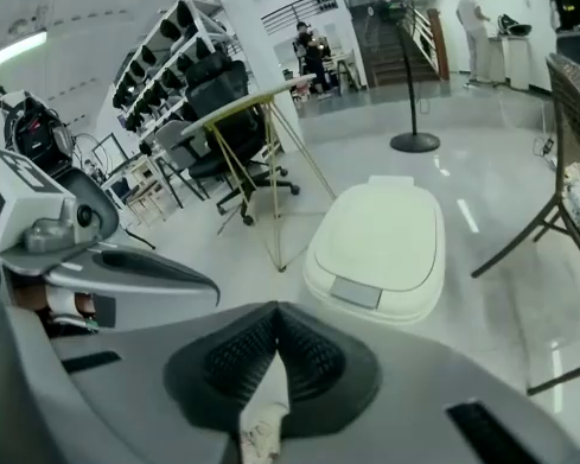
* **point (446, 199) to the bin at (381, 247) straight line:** 33.3 inches
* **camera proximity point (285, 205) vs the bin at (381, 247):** the bin at (381, 247)
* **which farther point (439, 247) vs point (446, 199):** point (446, 199)
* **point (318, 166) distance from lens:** 55.3 inches
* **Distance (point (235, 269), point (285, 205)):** 20.1 inches
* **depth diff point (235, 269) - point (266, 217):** -9.0 inches
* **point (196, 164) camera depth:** 38.7 inches
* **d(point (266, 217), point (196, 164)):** 22.0 inches
